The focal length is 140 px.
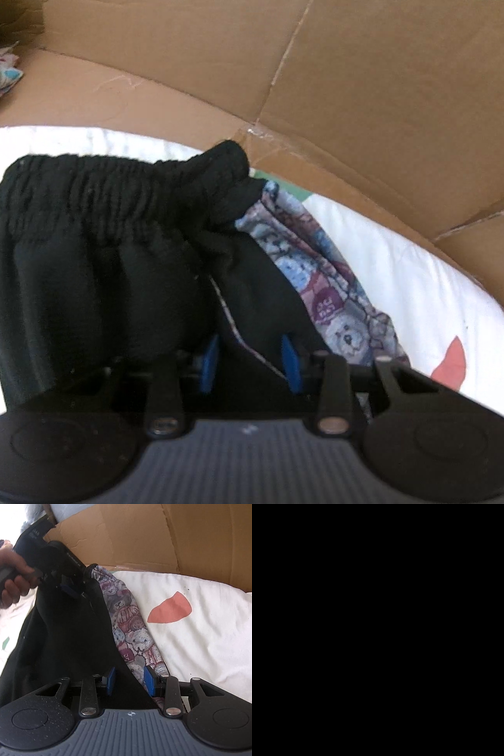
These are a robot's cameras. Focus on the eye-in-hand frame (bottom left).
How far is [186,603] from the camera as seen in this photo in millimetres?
213

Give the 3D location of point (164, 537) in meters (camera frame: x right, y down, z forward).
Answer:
(0.075, -0.191, 0.245)

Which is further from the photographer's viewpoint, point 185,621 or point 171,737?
point 185,621

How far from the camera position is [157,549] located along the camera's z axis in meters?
0.285

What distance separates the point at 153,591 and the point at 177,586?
0.152ft

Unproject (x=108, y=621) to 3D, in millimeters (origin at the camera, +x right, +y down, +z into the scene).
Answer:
(-27, -13, 221)

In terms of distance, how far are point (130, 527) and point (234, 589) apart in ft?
0.864

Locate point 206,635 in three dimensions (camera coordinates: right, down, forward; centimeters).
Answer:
(10.5, 0.6, 17.0)

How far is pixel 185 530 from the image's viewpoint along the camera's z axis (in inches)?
7.78

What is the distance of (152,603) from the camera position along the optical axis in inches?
9.33

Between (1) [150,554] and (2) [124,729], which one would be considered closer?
(2) [124,729]

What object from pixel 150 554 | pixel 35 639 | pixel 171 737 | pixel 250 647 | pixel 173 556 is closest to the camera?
pixel 171 737

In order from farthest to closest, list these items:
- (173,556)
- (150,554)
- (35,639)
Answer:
1. (150,554)
2. (173,556)
3. (35,639)

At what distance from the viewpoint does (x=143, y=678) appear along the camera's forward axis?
0.142m

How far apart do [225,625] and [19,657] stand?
0.332m

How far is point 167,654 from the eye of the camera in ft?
0.558

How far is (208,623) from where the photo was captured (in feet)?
0.585

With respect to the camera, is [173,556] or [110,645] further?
[173,556]

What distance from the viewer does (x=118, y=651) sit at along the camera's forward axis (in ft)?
0.574

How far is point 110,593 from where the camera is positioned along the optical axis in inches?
10.62

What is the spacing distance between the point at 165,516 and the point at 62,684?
0.294 m

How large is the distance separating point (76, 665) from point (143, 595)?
0.552 ft

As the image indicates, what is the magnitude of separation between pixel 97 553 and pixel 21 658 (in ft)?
1.324
